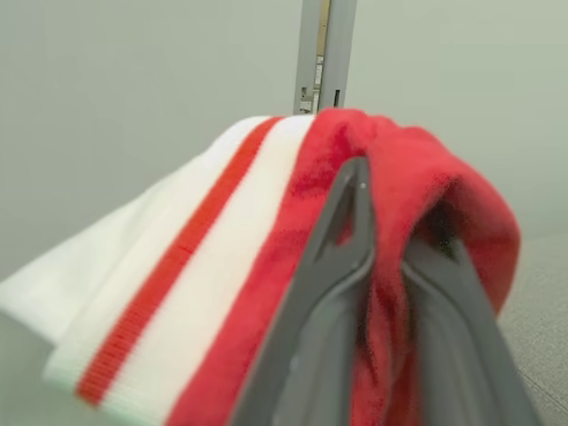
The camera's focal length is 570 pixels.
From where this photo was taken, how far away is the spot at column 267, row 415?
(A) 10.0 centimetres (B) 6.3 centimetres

B

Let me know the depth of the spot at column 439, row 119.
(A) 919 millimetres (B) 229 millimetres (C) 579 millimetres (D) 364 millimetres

A

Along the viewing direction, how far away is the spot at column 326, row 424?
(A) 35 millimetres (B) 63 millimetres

B

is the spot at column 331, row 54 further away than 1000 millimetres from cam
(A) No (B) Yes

A

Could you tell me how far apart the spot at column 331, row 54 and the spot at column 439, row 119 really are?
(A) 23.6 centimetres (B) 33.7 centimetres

A

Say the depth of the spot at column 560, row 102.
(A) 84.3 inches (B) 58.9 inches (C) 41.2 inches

C

